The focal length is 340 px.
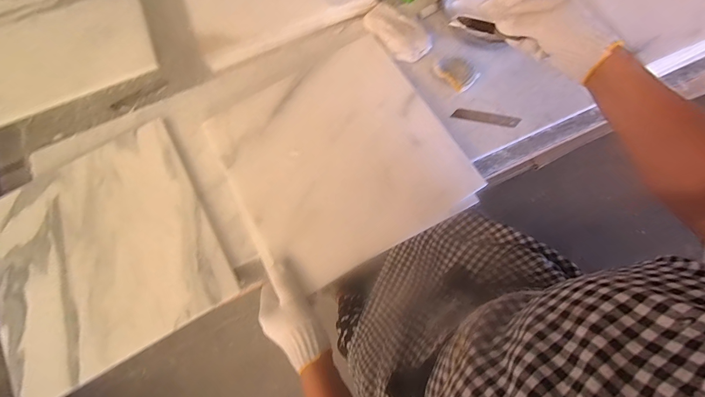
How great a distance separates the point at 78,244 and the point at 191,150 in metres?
0.20

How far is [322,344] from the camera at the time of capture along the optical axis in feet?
1.33

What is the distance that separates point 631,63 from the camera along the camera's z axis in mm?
355

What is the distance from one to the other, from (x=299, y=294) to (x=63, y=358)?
1.032ft

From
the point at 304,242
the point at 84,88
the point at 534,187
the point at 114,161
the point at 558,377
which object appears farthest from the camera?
the point at 534,187

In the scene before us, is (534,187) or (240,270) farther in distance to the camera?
(534,187)

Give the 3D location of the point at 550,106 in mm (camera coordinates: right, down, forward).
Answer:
(303, -141, 514)

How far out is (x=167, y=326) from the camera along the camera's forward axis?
1.417 feet

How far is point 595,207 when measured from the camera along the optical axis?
3.834 ft

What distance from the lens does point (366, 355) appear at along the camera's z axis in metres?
0.60

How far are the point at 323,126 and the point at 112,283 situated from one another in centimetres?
36.3

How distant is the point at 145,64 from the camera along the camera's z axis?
573 mm

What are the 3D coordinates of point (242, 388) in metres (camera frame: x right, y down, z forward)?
(-0.370, 0.635, 1.127)

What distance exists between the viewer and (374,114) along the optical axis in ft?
1.63

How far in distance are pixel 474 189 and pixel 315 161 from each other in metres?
0.23

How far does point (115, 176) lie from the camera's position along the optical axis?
0.50 meters

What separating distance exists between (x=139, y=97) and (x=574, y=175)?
1288 millimetres

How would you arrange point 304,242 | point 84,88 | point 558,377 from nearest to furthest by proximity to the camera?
point 558,377 < point 304,242 < point 84,88

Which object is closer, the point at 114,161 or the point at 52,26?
the point at 114,161

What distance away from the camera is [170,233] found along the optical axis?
47.0 centimetres

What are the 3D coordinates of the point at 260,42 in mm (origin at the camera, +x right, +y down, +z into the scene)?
(-153, -261, 561)

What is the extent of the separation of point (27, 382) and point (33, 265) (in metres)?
0.15

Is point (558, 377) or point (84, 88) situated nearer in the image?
point (558, 377)
